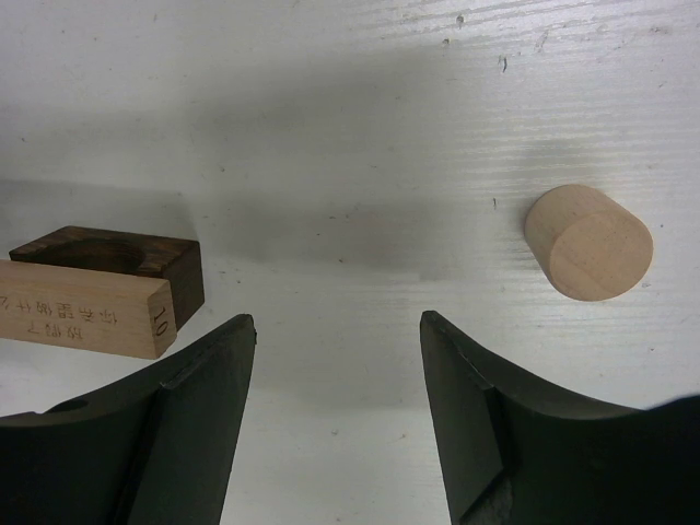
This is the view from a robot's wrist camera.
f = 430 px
Is the camera more than 10 cm away from the surface at (645, 335)?
a: Yes
b: No
a: Yes
Who's farther from the camera here, the surface at (515, 105) or the surface at (632, 345)?
a: the surface at (632, 345)
b: the surface at (515, 105)
a: the surface at (632, 345)
How much distance separates the camera from the surface at (119, 316)?
a: 5.3 cm
b: 8.5 cm
c: 22.4 cm
d: 13.8 cm
d: 13.8 cm
how far away is the surface at (595, 277) from the camera in this shot
a: 12.4 cm
b: 7.0 cm
c: 21.8 cm
a: 12.4 cm
What's the depth of the surface at (579, 146) in this frame?
a: 13.8 cm
b: 8.6 cm
a: 13.8 cm
Camera-to-surface at (479, 221) range?
a: 61.9 cm
b: 30.8 cm
c: 15.3 cm
d: 124.4 cm
c: 15.3 cm
